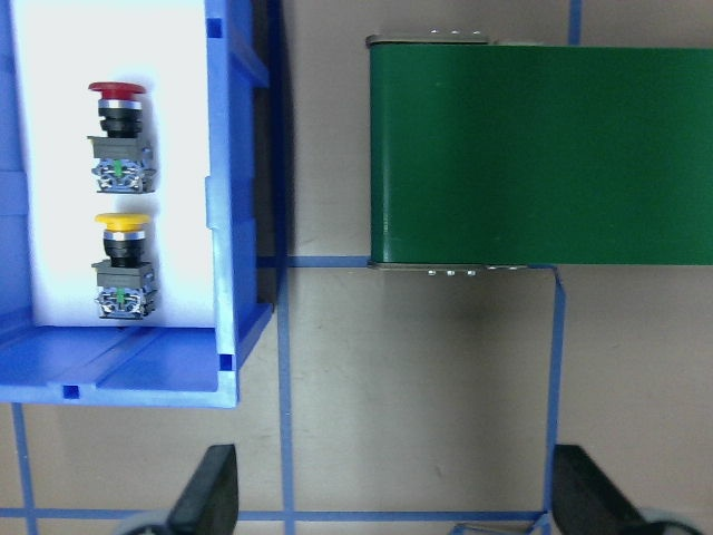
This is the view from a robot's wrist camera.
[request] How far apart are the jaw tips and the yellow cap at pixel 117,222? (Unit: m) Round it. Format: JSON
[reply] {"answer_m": 0.30}
